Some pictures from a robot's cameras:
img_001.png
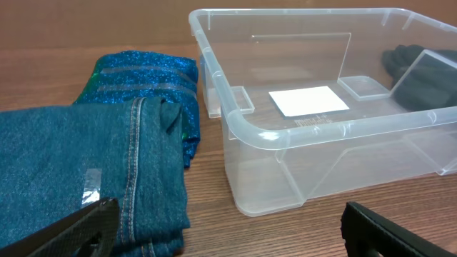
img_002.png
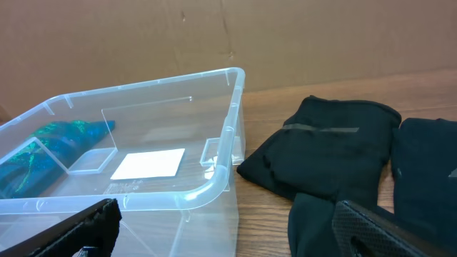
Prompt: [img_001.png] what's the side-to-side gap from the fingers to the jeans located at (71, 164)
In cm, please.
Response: Taken left-right from the claw, the jeans located at (71, 164) is located 14.5 centimetres left.

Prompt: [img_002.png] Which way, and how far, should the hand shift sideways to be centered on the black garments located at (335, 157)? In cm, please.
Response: The lateral shift required before the jaws line up with the black garments located at (335, 157) is 13.6 centimetres right.

